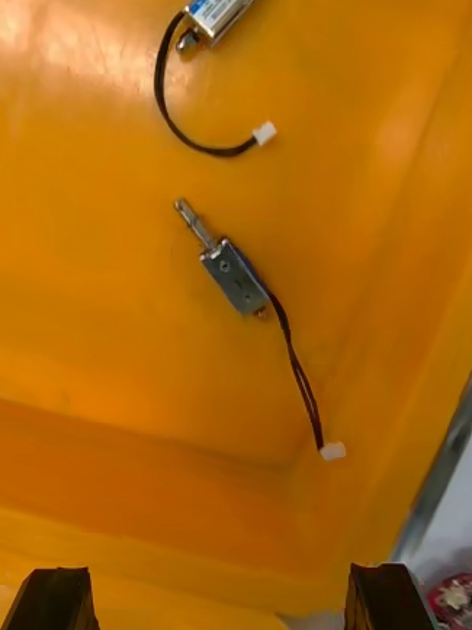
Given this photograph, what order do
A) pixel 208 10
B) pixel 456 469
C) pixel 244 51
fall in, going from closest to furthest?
pixel 208 10 → pixel 244 51 → pixel 456 469

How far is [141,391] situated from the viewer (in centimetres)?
24.8

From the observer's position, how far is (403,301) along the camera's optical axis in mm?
209

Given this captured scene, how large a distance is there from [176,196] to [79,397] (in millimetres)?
96

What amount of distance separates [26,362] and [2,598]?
126 millimetres

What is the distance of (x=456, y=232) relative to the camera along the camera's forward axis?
183mm

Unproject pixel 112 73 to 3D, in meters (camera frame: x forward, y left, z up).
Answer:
(0.212, 0.046, 0.090)

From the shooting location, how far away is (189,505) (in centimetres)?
22.2

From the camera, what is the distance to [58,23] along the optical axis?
20.6cm

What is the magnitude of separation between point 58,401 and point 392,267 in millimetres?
152

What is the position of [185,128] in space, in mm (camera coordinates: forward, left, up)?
(219, 20, 72)

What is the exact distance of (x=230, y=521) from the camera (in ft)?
0.724

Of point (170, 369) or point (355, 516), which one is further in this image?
point (170, 369)

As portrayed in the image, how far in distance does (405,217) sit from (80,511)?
0.165m

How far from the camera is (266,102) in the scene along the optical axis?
21.8 centimetres

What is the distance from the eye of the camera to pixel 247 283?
0.221m

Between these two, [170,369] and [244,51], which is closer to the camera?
[244,51]

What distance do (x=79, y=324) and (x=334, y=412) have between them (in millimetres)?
114

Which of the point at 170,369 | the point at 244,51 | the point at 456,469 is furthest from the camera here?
the point at 456,469

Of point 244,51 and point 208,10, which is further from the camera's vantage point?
point 244,51

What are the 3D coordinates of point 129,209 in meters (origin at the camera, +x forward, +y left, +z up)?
(0.226, 0.042, 0.042)

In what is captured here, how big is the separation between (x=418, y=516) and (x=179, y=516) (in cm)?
11.7

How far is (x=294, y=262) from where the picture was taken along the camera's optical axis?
0.236 m
